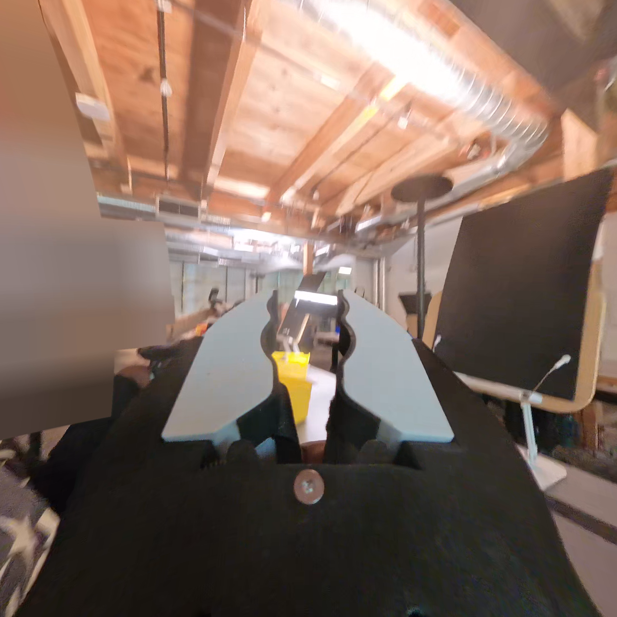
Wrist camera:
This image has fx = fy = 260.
Has pixel x=414, y=407 got more than 50 millimeters of space between it and the camera? Yes or no?
Yes.

the depth at pixel x=517, y=220? (in mm)
595 millimeters.

Checking: how far is pixel x=547, y=3 from my camera right now? (in mm)
1583 millimeters.

Can you tell how far pixel x=571, y=493 is from the camera? (in mm)
446 millimeters.

